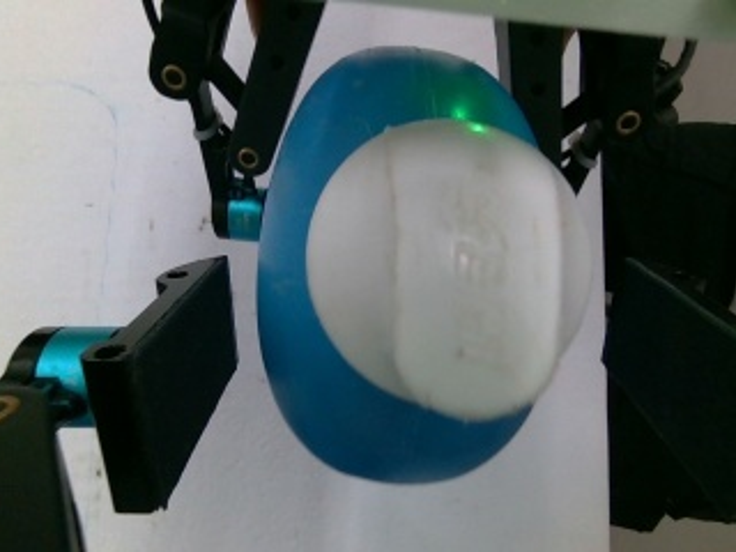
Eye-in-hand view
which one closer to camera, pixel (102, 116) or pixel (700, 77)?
Going with pixel (102, 116).

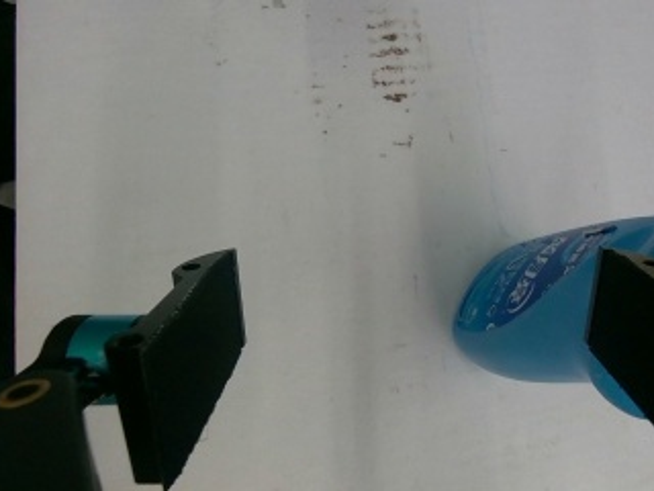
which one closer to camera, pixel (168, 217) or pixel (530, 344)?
Going with pixel (530, 344).

